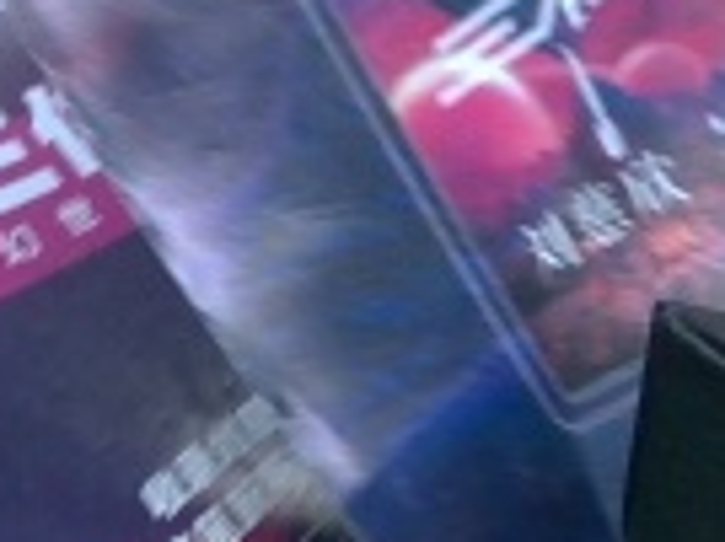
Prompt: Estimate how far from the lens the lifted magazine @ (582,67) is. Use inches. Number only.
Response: 5

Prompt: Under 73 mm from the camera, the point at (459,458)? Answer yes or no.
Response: no

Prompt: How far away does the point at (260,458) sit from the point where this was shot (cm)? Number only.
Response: 13

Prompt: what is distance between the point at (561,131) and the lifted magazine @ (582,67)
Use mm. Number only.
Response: 7

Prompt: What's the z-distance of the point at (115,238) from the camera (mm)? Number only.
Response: 141

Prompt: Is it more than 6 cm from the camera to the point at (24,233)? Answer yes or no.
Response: yes

